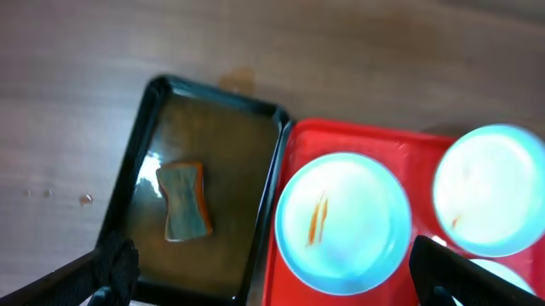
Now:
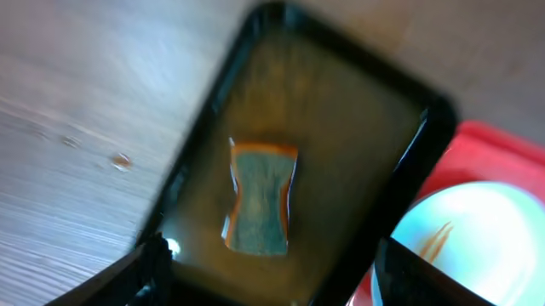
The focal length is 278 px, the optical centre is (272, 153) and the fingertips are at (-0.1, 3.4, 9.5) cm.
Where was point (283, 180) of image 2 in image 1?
[192, 180]
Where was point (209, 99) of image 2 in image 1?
[133, 143]
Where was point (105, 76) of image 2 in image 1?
[70, 145]
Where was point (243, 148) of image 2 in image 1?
[162, 168]
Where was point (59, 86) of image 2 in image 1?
[40, 158]
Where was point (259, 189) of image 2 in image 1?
[176, 190]
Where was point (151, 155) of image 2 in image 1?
[105, 191]
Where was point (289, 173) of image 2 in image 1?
[195, 175]
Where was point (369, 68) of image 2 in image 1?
[237, 103]
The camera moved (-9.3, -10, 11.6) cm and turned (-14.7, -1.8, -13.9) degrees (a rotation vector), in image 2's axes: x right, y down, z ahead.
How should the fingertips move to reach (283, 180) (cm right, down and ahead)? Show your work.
In image 1: (192, 180)
Lens distortion: small
Corrected for the turn = (192, 180) rotated by (14.7, 1.8, 13.9) degrees = (205, 90)
Shift in y = 90 - 180 = -90 px
Pixels from centre = 90 - 153 = -63 px
Depth = (focal length * move down - pixels from centre * move ahead) / shift = (278 * (-10) - (-63) * 11.6) / (-90) = (-2780 - (-730.8)) / (-90) = -2049.2 / (-90) = 22.8 cm
Right of the camera = (x - centre x) * depth / focal length = (283 - 272) * 22.8 / 278 = 0.9 cm
Down from the camera = (y - centre y) * depth / focal length = (180 - 153) * 22.8 / 278 = 2.2 cm
Offset = (right, down, depth) - fingertips = (0.9, 2.2, 22.8) - (-0.1, 3.4, 9.5) = (1.0, -1.2, 13.3) cm
Between the fingers? no
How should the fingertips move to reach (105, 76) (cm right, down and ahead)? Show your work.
In image 1: (70, 145)
Lens distortion: small
Corrected for the turn = (70, 145) rotated by (14.7, 1.8, 13.9) degrees = (88, 23)
Shift in y = 23 - 76 = -53 px
Pixels from centre = 23 - 153 = -130 px
Depth = (focal length * move down - pixels from centre * move ahead) / shift = (278 * (-10) - (-130) * 11.6) / (-53) = (-2780 - (-1508)) / (-53) = -1272 / (-53) = 24.0 cm
Right of the camera ≈ -14.7 cm
Down from the camera ≈ -6.8 cm
Offset = (right, down, depth) - fingertips = (-14.7, -6.8, 24.0) - (-0.1, 3.4, 9.5) = (-14.6, -10.2, 14.5) cm
Between the fingers? no
